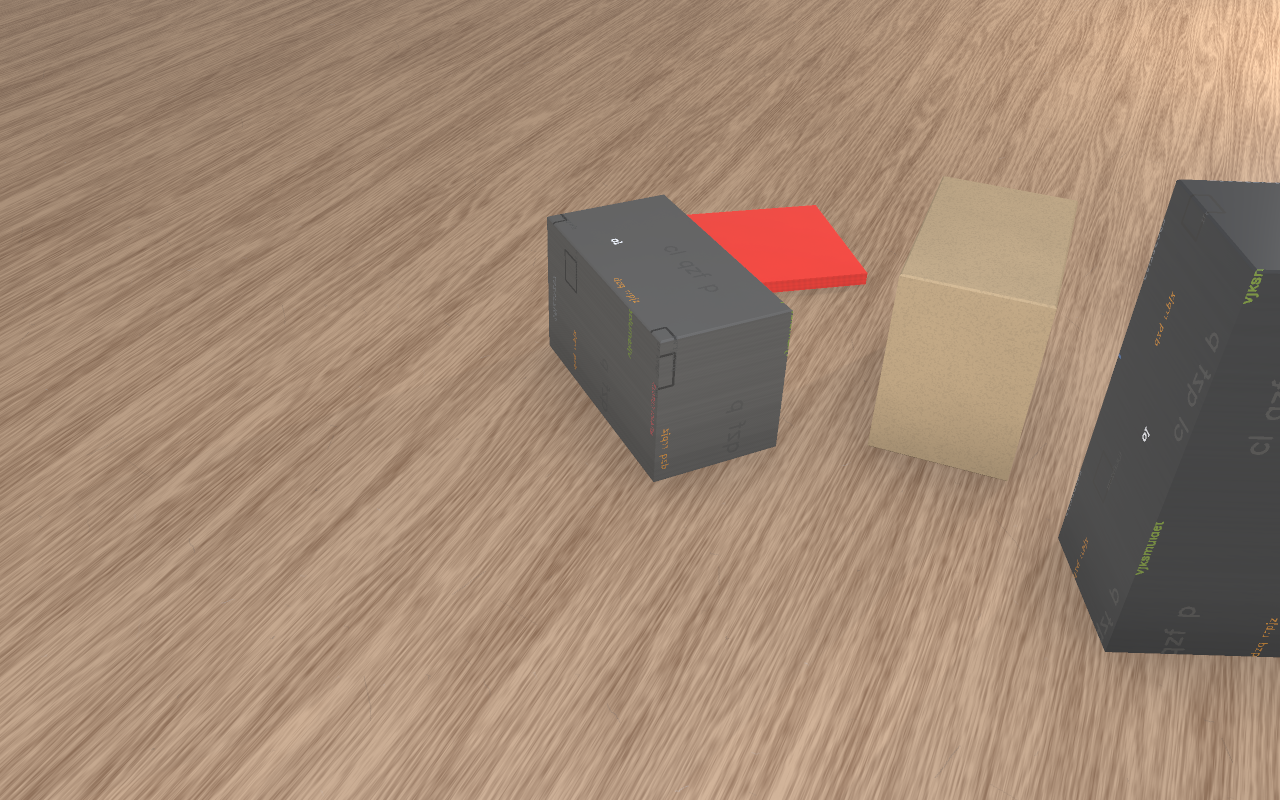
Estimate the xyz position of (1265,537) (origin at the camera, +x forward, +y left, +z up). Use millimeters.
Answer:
(409, -223, -49)

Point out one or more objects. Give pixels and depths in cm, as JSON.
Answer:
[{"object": "tile", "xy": [785, 247], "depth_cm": 69.0}]

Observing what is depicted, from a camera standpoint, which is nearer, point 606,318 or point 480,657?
point 480,657

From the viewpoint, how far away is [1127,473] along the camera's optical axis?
16.95 inches

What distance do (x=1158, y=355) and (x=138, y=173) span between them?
0.641 metres

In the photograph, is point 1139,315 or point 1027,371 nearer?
point 1139,315

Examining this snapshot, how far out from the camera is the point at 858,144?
0.837m

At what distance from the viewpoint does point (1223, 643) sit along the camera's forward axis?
17.39 inches

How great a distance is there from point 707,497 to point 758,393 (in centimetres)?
5.2

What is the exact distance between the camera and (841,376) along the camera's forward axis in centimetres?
59.4

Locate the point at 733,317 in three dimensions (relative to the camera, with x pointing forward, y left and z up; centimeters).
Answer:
(49.2, -4.0, 3.5)

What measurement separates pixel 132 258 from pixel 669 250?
0.338 m

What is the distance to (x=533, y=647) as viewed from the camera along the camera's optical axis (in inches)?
17.30

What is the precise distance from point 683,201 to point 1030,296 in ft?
1.040

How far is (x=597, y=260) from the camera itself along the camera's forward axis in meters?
0.529

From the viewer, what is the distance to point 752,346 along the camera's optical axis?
0.501 meters

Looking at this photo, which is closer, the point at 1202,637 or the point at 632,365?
the point at 1202,637

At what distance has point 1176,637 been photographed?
1.444 ft
